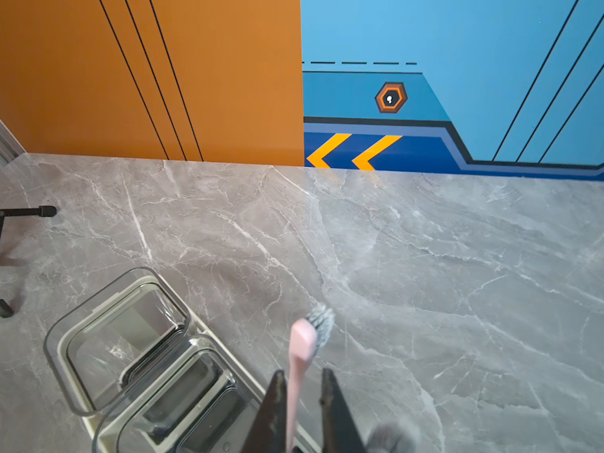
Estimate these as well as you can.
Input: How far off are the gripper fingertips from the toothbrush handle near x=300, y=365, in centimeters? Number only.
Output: 0.8
